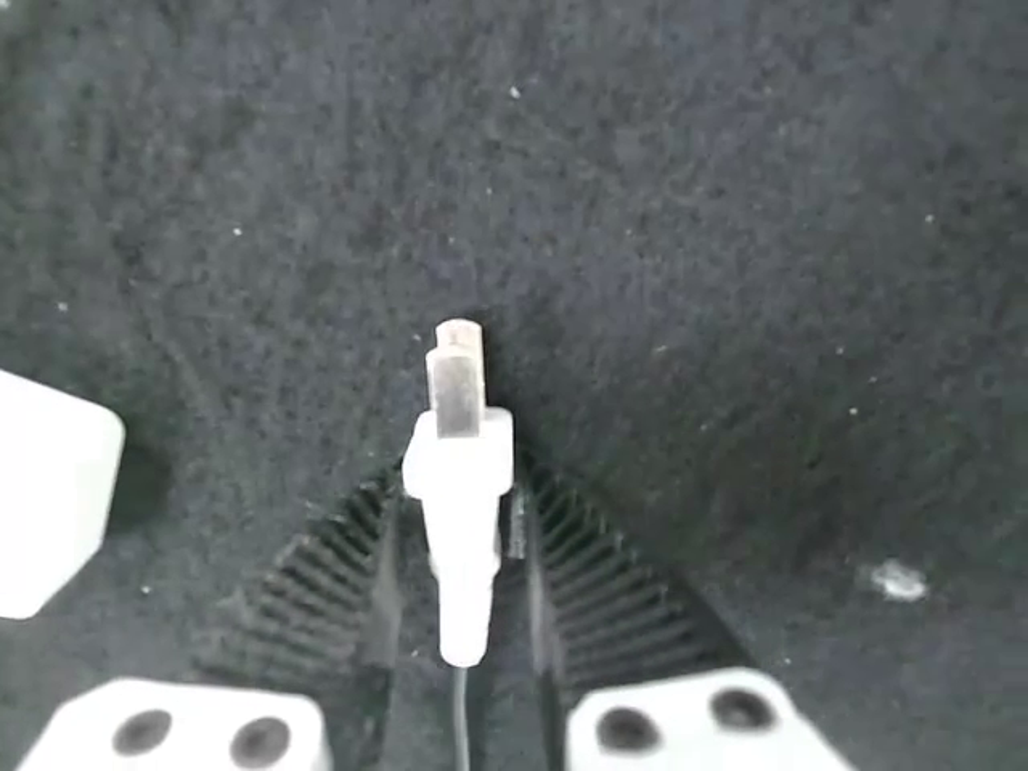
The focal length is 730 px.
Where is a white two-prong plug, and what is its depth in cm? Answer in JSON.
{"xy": [456, 466], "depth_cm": 10.1}
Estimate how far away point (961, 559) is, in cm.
12.3
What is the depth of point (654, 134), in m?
0.099
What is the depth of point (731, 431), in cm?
11.5
